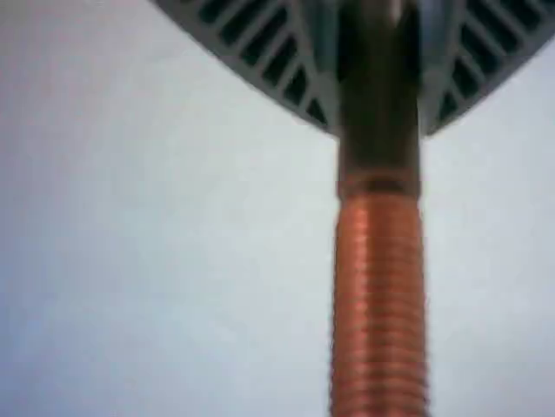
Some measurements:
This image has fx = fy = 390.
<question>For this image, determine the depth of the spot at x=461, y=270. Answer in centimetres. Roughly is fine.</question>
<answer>21cm</answer>
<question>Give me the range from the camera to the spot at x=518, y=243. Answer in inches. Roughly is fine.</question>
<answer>8in</answer>
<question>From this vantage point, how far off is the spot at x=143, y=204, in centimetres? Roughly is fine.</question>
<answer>19cm</answer>
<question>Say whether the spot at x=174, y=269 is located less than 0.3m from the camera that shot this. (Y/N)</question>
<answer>Y</answer>
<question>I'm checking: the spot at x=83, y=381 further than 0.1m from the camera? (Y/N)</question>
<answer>Y</answer>
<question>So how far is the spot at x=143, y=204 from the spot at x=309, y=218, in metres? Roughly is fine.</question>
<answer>0.08m</answer>
